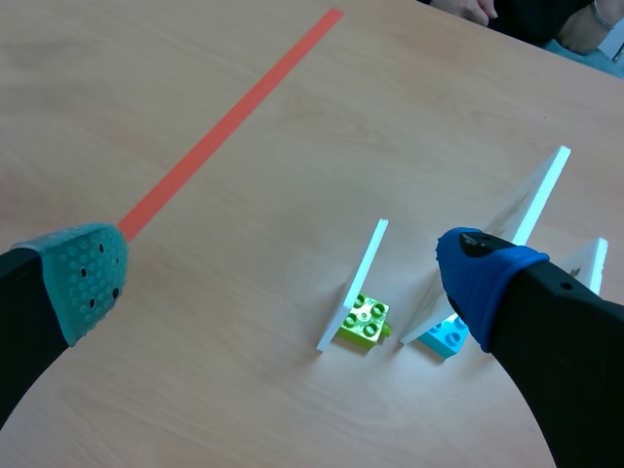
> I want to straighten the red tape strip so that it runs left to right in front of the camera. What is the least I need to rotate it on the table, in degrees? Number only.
61
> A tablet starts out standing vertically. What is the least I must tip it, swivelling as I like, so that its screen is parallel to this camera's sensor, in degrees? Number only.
61
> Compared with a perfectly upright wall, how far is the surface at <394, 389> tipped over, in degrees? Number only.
90
